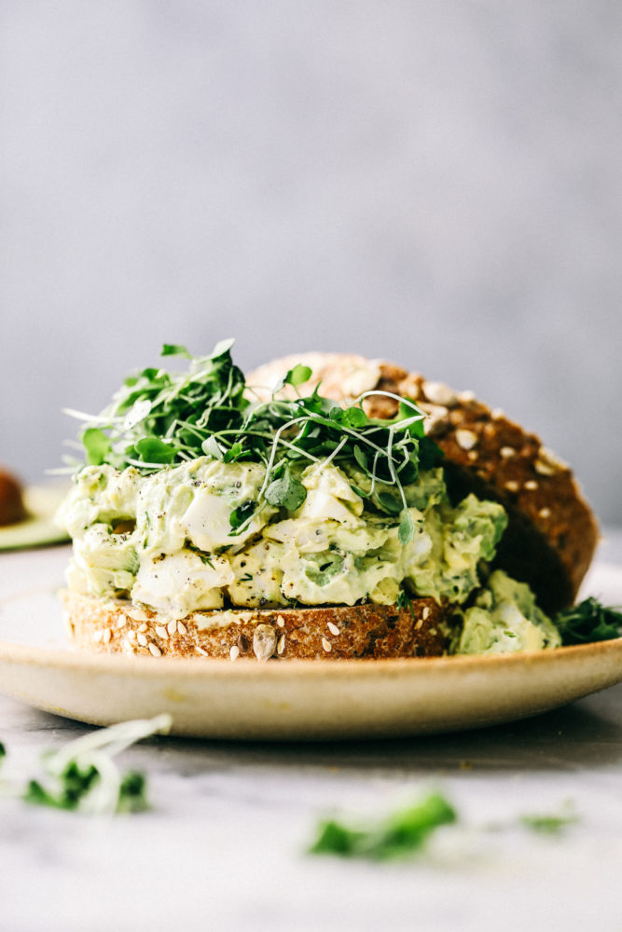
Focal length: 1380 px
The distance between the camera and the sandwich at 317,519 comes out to 35.8cm.
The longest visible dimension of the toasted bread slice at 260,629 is 10.1cm.
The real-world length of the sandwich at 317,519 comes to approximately 14.7cm.
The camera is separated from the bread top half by 41.2cm.
